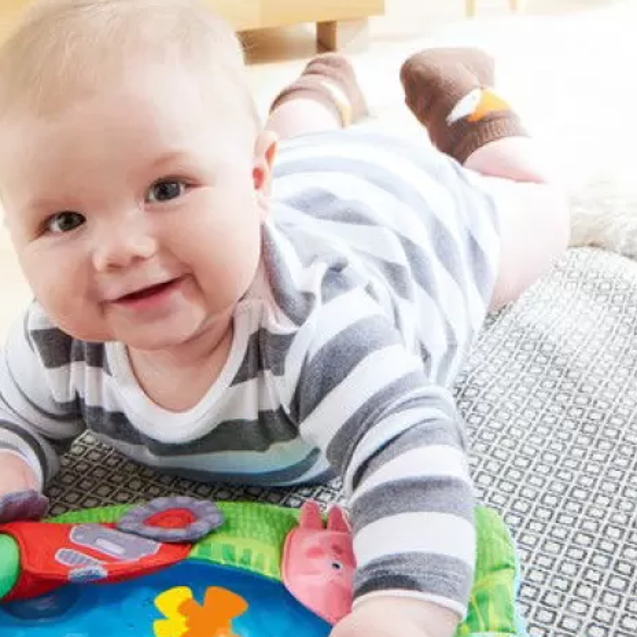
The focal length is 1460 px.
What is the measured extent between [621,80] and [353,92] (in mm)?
362

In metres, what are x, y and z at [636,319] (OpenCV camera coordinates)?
(0.27, 0.00, 1.25)

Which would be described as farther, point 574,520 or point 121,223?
point 574,520

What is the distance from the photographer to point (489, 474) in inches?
40.4

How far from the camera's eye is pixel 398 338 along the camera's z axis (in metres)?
0.92

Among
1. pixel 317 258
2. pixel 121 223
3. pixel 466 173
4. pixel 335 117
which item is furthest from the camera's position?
pixel 335 117

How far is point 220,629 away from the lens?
2.66 feet

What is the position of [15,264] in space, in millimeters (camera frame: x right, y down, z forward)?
(-307, -55, 1484)

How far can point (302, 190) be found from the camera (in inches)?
42.7

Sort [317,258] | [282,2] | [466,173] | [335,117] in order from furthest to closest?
[282,2] → [335,117] → [466,173] → [317,258]

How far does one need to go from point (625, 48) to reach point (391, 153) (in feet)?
2.42

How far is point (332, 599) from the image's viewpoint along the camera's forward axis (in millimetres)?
823

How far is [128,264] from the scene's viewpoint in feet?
2.62

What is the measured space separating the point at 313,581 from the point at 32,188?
0.27m

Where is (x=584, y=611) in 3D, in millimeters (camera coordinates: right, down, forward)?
(160, 177, 877)

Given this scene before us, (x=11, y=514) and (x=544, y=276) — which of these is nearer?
(x=11, y=514)

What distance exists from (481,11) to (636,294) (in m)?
1.23

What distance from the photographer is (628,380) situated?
45.3 inches

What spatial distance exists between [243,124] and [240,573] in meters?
0.26

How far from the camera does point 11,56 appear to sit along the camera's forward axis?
2.67ft

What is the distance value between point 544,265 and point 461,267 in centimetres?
20

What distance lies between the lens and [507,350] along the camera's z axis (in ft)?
3.97

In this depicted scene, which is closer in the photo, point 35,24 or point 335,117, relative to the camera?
point 35,24
